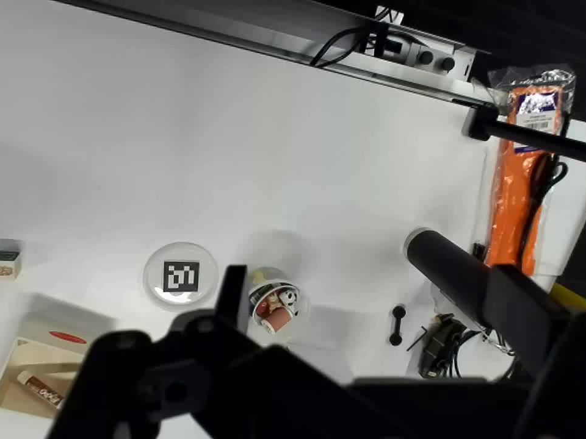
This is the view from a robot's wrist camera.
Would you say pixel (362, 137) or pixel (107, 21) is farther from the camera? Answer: pixel (362, 137)
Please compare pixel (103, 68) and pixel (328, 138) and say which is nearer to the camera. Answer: pixel (103, 68)
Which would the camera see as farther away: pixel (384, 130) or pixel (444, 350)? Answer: pixel (444, 350)
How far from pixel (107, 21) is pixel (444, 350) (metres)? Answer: 0.776 m
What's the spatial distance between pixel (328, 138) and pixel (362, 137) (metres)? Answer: 0.057 m
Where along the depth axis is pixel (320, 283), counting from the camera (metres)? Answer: 0.794 m
